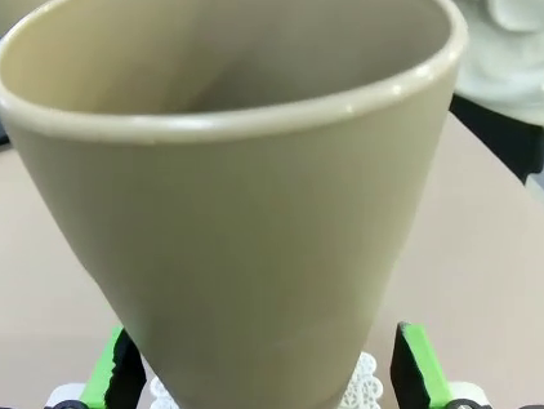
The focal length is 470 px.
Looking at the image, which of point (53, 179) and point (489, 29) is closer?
point (53, 179)

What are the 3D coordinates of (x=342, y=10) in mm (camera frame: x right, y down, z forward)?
(17, -47, 106)

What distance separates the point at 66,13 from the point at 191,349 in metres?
0.077

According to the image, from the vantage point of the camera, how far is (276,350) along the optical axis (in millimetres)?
85

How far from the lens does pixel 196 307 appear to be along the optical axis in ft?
0.241

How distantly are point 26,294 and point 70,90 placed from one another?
17.3cm

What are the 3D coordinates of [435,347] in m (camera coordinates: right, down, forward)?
(0.075, 0.065, 0.199)

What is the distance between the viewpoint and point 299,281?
7.0 centimetres

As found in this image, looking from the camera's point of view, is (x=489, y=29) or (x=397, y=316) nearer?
(x=397, y=316)

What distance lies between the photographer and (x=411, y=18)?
8.8cm

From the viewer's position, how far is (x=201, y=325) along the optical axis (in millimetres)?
78

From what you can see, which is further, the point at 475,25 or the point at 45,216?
the point at 475,25

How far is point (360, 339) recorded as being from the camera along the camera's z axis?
0.347ft

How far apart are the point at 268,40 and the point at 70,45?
0.053 metres

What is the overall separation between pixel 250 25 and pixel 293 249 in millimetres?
78

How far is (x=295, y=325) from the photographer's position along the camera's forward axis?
0.079m

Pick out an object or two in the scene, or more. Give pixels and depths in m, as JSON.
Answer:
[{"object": "lacy white coaster", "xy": [359, 407], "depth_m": 0.180}, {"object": "cup", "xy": [232, 181], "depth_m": 0.055}]

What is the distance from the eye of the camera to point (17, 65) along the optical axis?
77 mm
